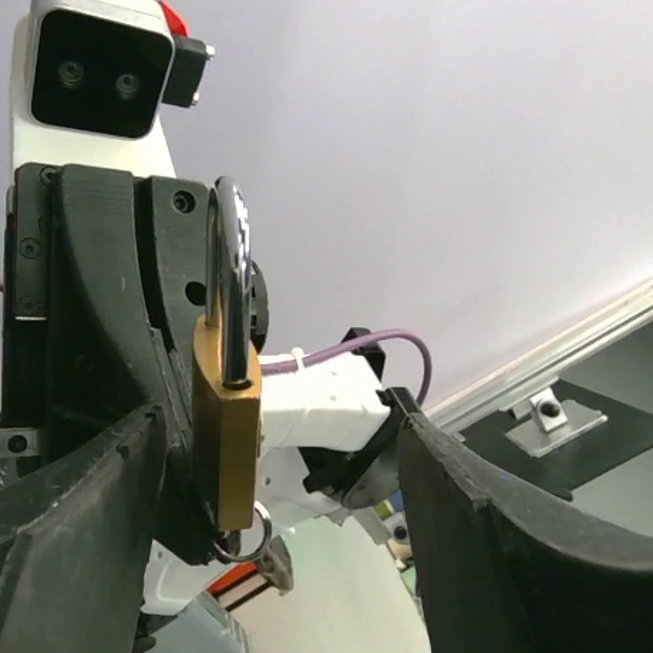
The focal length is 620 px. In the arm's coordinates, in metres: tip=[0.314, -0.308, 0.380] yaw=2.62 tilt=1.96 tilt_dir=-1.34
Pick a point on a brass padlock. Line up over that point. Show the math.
Brass padlock: at (226, 373)
Where the gripper would land: (193, 471)
Offset right in the image ≈ -0.017 m (measured in the arm's xy plane; from this camera angle, the point appears right of the landing spot)
Offset up in the image ≈ -0.036 m (measured in the arm's xy plane; from this camera angle, the point appears above the landing spot)
Image right, in the arm's axes = (cos(yaw), sin(yaw)) = (cos(2.62), sin(2.62)) = (-0.867, 0.498)
Image up, in the arm's axes = (-sin(yaw), cos(yaw)) = (-0.498, -0.867)
Move = offset right × image right + offset up × image up = -0.017 × (-0.867, 0.498) + (-0.036) × (-0.498, -0.867) = (0.033, 0.023) m
Target = tip + move = (0.314, -0.308) + (0.033, 0.023) = (0.347, -0.285) m
Distance to move = √(0.033² + 0.023²) = 0.040 m
Lined up before moving (within 0.02 m)? 0.040 ≥ 0.02, so no
